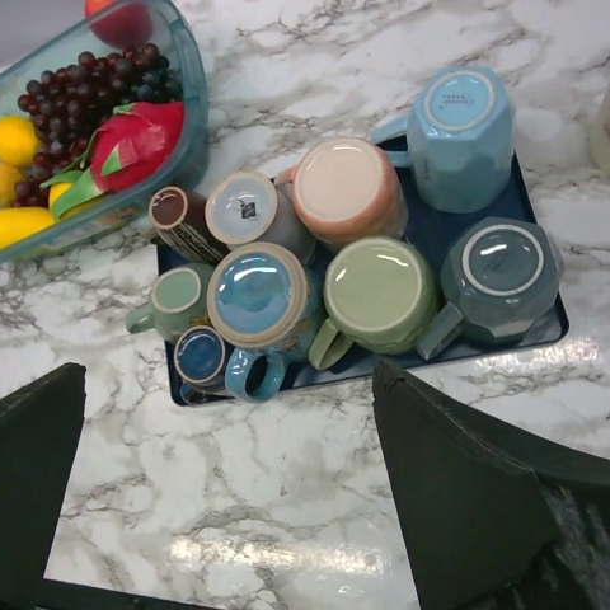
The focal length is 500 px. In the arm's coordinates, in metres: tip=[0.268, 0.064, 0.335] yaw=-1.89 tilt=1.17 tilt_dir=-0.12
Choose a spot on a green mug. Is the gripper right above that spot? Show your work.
Green mug: pixel (378, 292)
Going straight down, the gripper lands at: (395, 414)
Offset right in the picture ≈ 0.009 m (measured in the arm's xy plane; from this camera angle, the point appears left of the landing spot)
Offset up in the picture ≈ 0.085 m
Picture right, in the arm's axes = (cos(yaw), sin(yaw)) = (cos(-1.89), sin(-1.89)) = (-0.314, -0.949)
Picture up, in the arm's axes = (-sin(yaw), cos(yaw)) = (0.949, -0.314)
Move = offset right * picture right + offset up * picture up = 0.009 * (-0.314, -0.949) + 0.085 * (0.949, -0.314) = (0.078, -0.035) m
New position = tip + move = (0.268, 0.064) + (0.078, -0.035) = (0.346, 0.029) m
Length of the move = sqrt(0.078^2 + (-0.035)^2) = 0.085 m
Lined up (within 0.02 m)? 0.085 >= 0.02, so no
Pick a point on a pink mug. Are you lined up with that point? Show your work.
Pink mug: pixel (346, 188)
Going straight down, the gripper lands at: (395, 414)
Offset right in the picture ≈ -0.009 m
Offset up in the picture ≈ 0.172 m
Picture right, in the arm's axes = (cos(yaw), sin(yaw)) = (cos(-1.89), sin(-1.89)) = (-0.314, -0.949)
Picture up, in the arm's axes = (-sin(yaw), cos(yaw)) = (0.949, -0.314)
Move = offset right * picture right + offset up * picture up = -0.009 * (-0.314, -0.949) + 0.172 * (0.949, -0.314) = (0.166, -0.045) m
New position = tip + move = (0.268, 0.064) + (0.166, -0.045) = (0.434, 0.019) m
Length of the move = sqrt(0.166^2 + (-0.045)^2) = 0.172 m
Lined up (within 0.02 m)? 0.172 >= 0.02, so no
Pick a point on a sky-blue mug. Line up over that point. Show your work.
Sky-blue mug: pixel (460, 127)
Going straight down, the gripper lands at: (395, 414)
Offset right in the picture ≈ 0.078 m
Offset up in the picture ≈ 0.188 m
Picture right, in the arm's axes = (cos(yaw), sin(yaw)) = (cos(-1.89), sin(-1.89)) = (-0.314, -0.949)
Picture up, in the arm's axes = (-sin(yaw), cos(yaw)) = (0.949, -0.314)
Move = offset right * picture right + offset up * picture up = 0.078 * (-0.314, -0.949) + 0.188 * (0.949, -0.314) = (0.154, -0.133) m
New position = tip + move = (0.268, 0.064) + (0.154, -0.133) = (0.422, -0.069) m
Length of the move = sqrt(0.154^2 + (-0.133)^2) = 0.203 m
Lined up before moving (within 0.02 m)? 0.203 >= 0.02, so no
